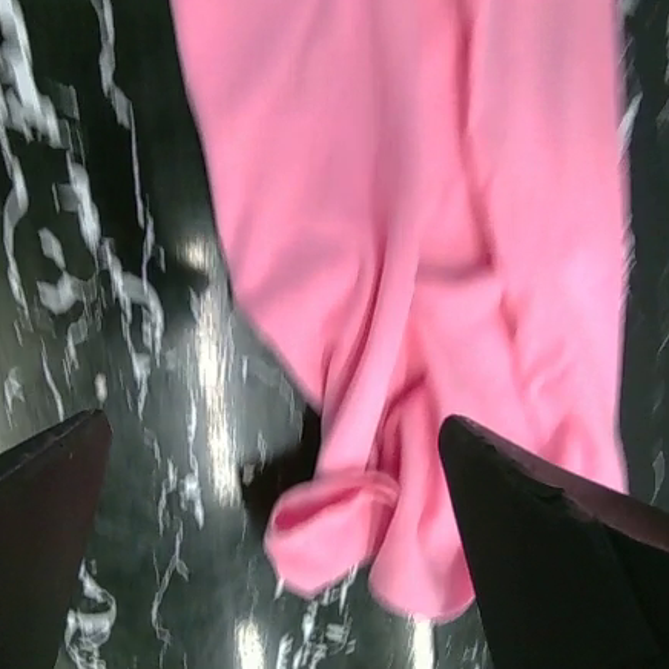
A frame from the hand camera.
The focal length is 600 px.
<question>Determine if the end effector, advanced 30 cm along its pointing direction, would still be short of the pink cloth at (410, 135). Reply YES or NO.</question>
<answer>NO</answer>
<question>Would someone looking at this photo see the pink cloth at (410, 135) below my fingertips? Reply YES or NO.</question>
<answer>NO</answer>
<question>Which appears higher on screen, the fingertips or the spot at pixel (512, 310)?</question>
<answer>the spot at pixel (512, 310)</answer>
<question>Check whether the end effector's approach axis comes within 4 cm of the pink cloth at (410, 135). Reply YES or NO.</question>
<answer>NO</answer>
